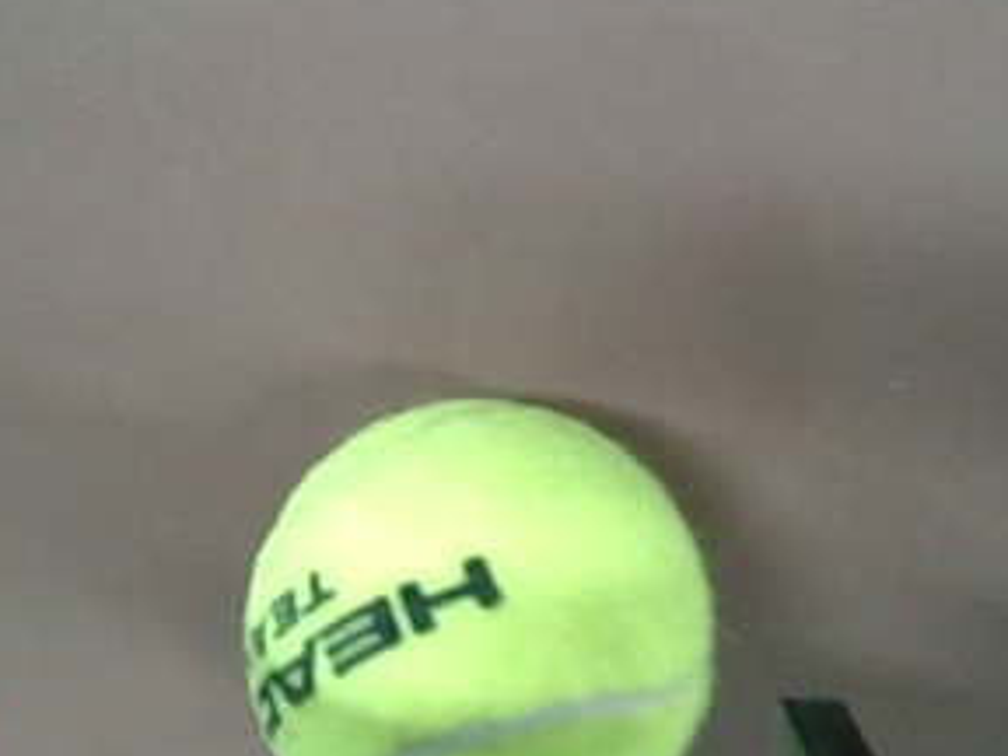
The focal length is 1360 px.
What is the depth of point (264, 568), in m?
0.197
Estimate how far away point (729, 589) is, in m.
0.214
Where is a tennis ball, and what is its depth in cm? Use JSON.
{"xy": [481, 624], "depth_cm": 17.2}
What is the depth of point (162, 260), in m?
0.219
